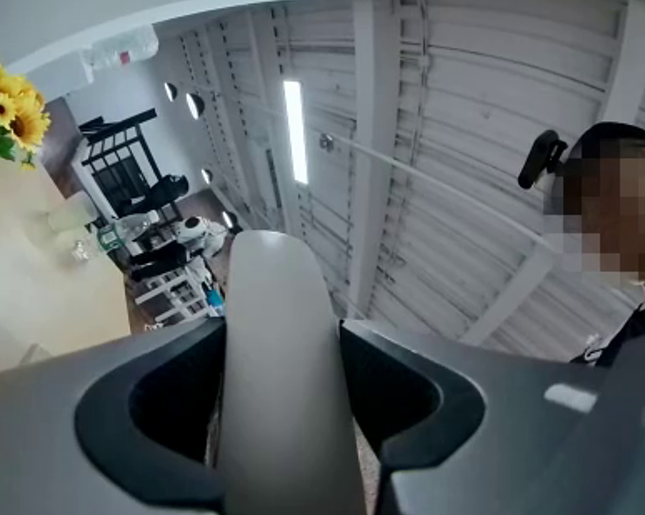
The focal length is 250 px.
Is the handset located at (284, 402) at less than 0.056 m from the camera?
no

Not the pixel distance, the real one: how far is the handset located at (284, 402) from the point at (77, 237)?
roughly 0.74 m

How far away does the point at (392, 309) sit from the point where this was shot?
roughly 4.03 m

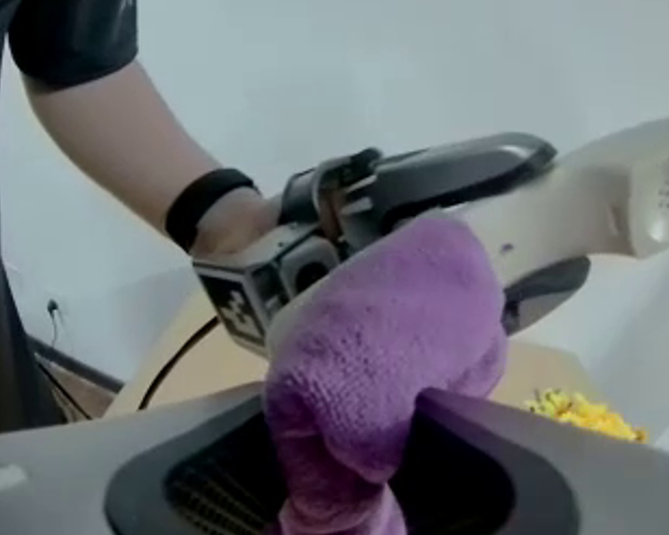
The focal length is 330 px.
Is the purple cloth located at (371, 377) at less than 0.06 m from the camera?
no

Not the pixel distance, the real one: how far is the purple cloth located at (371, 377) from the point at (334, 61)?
roughly 0.61 m

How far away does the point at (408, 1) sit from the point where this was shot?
roughly 0.47 m

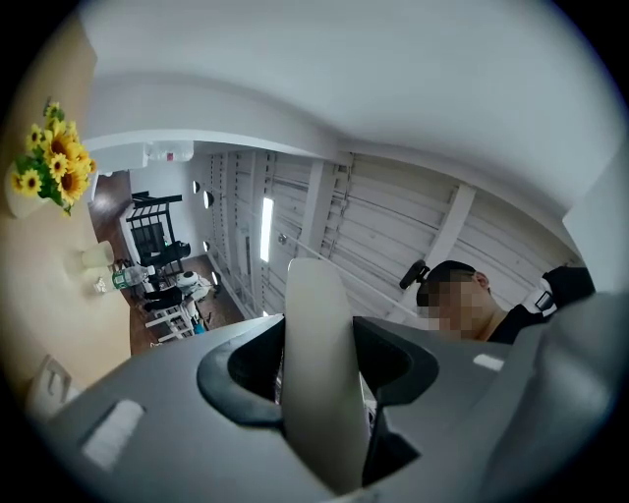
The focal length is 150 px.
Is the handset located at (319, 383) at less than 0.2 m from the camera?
yes

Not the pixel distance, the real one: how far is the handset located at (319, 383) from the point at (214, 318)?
roughly 6.16 m

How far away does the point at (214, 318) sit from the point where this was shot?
roughly 4.39 m

